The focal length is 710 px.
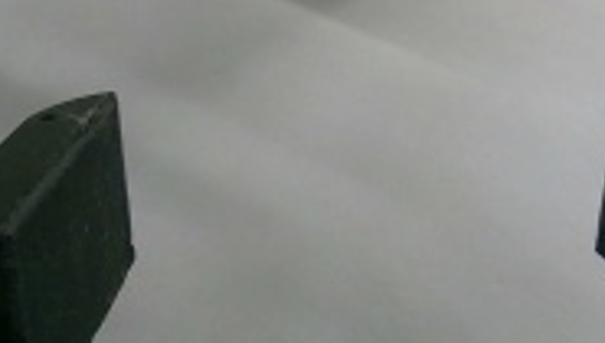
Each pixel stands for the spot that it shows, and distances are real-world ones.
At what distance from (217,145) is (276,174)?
2.0 centimetres

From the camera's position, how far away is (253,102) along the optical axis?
0.701ft

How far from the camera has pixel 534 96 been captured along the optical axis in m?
0.220

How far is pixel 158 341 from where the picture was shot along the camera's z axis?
6.31 inches

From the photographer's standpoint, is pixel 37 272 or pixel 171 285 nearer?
pixel 37 272

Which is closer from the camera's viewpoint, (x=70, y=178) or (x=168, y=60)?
(x=70, y=178)

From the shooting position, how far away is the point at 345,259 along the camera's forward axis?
0.579 ft

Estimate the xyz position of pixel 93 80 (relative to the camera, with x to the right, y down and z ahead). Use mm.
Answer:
(-64, -28, 218)

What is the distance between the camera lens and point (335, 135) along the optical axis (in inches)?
8.06

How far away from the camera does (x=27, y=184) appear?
0.078 m

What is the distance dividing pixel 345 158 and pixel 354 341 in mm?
56

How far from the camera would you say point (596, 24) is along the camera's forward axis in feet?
0.809

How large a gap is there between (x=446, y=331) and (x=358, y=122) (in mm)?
70

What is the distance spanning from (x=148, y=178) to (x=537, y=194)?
0.105 m

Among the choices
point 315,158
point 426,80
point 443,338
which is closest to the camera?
point 443,338

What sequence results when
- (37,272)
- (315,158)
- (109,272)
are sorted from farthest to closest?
1. (315,158)
2. (109,272)
3. (37,272)

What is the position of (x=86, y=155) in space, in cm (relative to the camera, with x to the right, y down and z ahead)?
(-2.7, -0.2, 8.9)

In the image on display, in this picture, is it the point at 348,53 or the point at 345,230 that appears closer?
the point at 345,230

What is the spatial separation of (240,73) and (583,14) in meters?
0.126

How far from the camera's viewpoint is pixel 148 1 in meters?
0.246

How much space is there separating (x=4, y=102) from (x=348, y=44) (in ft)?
0.353

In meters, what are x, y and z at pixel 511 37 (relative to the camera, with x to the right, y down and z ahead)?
(0.071, -0.046, 0.240)

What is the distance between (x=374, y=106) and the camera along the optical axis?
214 mm
